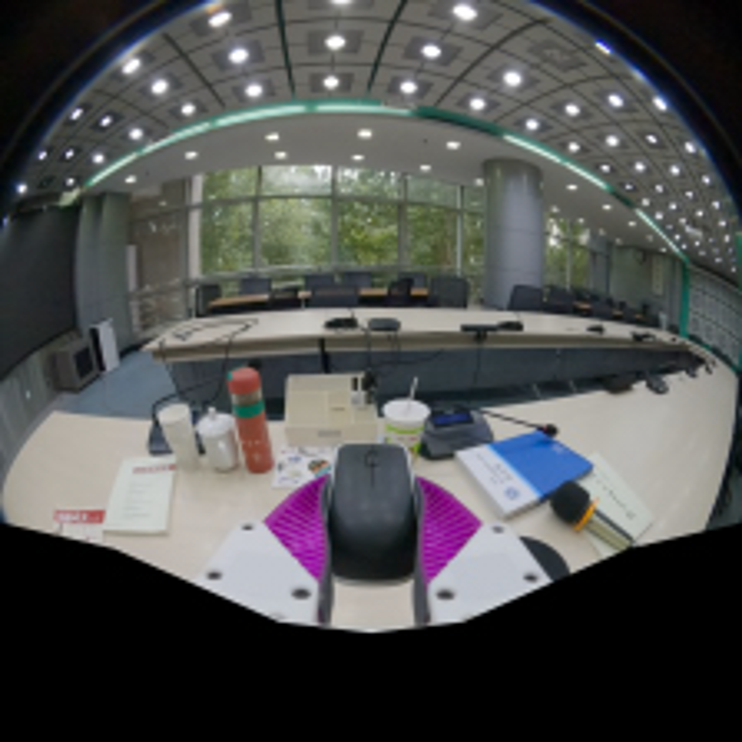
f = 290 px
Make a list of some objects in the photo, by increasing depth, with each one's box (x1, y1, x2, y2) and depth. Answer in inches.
black and orange microphone: [550, 480, 633, 550], 15.3 in
white paper cup: [156, 404, 199, 467], 19.3 in
red bottle: [229, 368, 275, 474], 19.9 in
white bottle: [199, 407, 238, 470], 20.5 in
blue and white book: [457, 431, 593, 520], 20.8 in
white paper cup: [384, 398, 431, 457], 21.7 in
beige desk organizer box: [285, 374, 381, 447], 27.6 in

